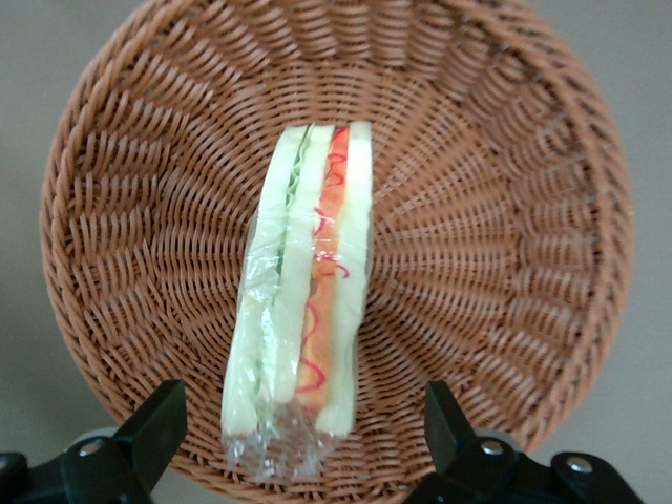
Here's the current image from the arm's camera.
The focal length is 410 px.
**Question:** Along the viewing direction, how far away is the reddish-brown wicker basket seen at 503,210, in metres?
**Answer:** It's roughly 0.234 metres from the lens.

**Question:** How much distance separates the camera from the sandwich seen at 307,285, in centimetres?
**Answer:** About 15.9 centimetres from the camera.

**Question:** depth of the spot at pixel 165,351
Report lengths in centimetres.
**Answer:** 25.0 centimetres from the camera.

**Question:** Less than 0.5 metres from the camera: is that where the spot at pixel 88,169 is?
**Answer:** Yes

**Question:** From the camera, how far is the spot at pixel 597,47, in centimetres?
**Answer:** About 22.4 centimetres.

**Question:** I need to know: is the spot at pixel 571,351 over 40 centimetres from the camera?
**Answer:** No

